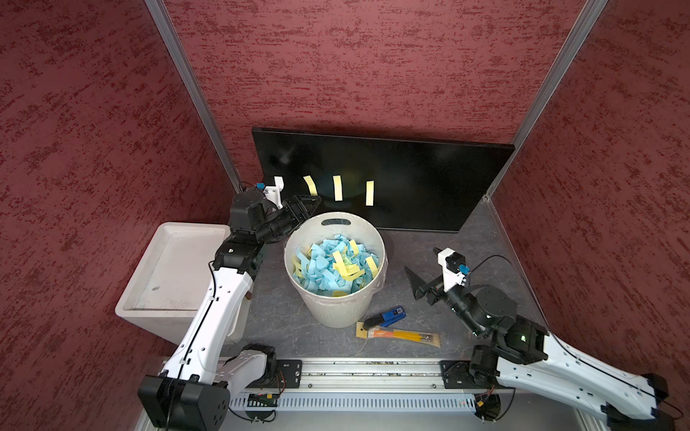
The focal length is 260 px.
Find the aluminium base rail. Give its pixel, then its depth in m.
(401, 374), 0.764 m
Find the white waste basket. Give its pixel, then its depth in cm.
(353, 310), 71.2 cm
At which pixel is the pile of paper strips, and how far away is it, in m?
(337, 265), 0.717 m
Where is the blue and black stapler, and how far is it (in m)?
(387, 318), 0.866 m
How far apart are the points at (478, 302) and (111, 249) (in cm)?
80.6
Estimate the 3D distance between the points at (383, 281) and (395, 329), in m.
0.259
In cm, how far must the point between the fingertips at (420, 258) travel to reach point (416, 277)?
7.1
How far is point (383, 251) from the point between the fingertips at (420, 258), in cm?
9.5
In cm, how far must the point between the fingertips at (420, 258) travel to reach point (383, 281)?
11.2
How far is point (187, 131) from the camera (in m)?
0.884
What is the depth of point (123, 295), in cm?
61.7
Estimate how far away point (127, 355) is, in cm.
64.9
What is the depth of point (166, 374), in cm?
38.0
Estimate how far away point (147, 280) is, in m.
0.682
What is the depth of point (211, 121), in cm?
97.6
